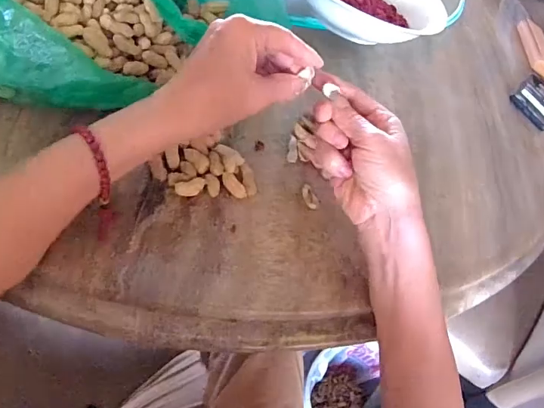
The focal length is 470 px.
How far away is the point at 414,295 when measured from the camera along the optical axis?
324 millimetres

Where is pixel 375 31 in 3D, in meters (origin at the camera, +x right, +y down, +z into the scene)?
(0.112, -0.182, 0.462)

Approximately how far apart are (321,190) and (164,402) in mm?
317

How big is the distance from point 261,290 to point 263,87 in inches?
5.72

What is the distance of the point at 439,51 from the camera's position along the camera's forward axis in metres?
0.619

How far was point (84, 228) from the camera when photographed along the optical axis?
0.317 m

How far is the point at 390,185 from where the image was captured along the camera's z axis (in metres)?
0.316

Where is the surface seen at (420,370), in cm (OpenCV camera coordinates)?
(11.3, 12.6, 32.4)

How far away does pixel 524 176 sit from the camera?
0.519 meters

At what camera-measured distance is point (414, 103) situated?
1.716ft

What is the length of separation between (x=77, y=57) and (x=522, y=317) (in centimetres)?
88.0

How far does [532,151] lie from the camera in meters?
0.559

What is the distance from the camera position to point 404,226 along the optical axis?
318 millimetres

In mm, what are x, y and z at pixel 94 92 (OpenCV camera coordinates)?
(-136, -85, 332)

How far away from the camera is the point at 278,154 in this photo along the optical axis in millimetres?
408
